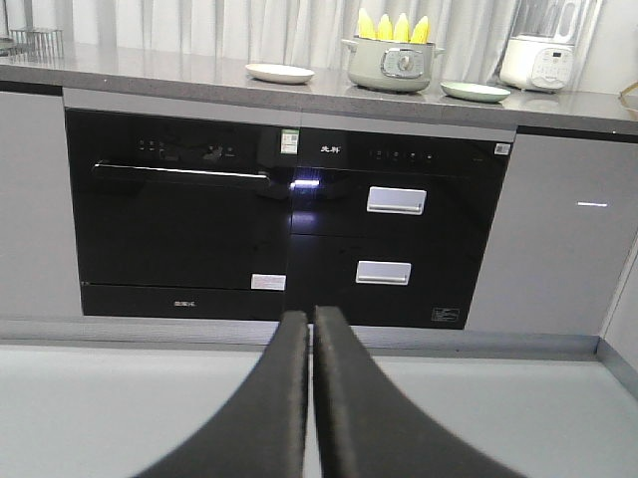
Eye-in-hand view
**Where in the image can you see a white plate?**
(279, 73)

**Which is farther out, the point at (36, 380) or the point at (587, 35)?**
point at (587, 35)

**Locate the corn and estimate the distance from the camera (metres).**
(402, 30), 1.47m

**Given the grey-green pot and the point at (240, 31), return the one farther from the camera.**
point at (240, 31)

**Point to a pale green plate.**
(476, 92)

